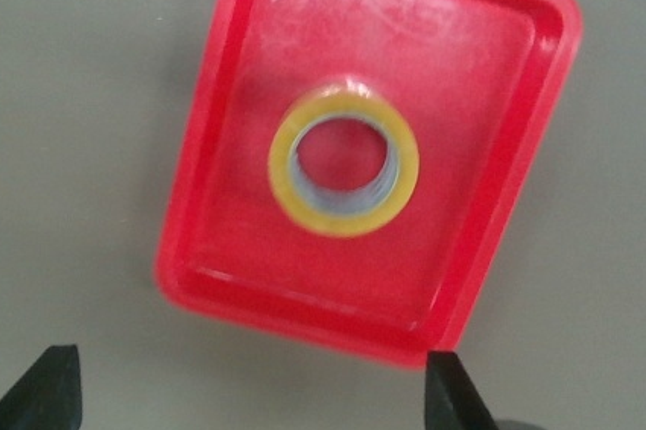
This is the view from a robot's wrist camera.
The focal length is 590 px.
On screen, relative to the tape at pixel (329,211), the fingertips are lower.
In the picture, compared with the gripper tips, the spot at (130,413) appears lower.
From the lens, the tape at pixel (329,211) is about 462 mm away.
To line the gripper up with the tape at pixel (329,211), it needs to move 38 mm to the right.
